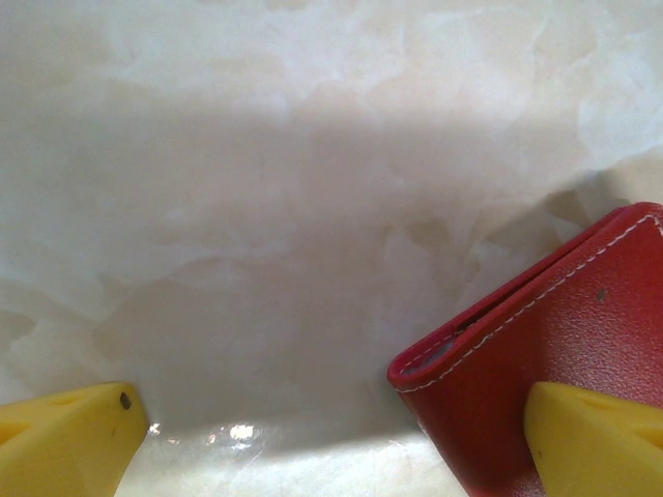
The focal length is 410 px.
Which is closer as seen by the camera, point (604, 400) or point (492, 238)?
point (604, 400)

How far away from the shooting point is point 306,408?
0.324 feet

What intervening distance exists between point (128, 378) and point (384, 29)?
9.7cm

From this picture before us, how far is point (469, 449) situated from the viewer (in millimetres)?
90

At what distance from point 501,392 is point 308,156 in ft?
0.222

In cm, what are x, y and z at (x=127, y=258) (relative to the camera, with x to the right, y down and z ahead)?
(-4.3, 0.1, 8.8)

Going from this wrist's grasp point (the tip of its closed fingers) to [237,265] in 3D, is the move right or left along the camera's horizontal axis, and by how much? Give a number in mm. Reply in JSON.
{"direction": "left", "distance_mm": 20}

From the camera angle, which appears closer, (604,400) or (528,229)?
(604,400)

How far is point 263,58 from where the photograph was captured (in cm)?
8.7

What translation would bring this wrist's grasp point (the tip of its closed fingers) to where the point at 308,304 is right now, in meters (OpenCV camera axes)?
(-0.005, -0.022, 0.002)

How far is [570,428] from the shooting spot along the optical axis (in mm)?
78

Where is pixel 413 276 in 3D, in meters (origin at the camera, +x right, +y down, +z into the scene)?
(0.022, 0.006, 0.099)

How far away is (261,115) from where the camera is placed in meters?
0.088

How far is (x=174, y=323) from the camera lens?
91mm

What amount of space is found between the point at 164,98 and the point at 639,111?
11.5cm

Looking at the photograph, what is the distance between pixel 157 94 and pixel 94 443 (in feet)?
0.238

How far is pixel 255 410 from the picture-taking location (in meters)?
0.097

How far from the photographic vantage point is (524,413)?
94 mm

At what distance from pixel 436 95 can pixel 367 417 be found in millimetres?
79

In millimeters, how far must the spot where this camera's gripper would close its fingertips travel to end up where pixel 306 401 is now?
7

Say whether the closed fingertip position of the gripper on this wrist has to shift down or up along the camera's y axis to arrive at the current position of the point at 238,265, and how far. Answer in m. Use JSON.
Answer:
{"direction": "up", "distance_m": 0.031}

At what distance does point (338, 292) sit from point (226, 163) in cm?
3.9

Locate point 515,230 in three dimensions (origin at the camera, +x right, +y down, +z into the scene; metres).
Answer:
(0.048, -0.005, 0.101)

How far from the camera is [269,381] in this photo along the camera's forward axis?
97 millimetres
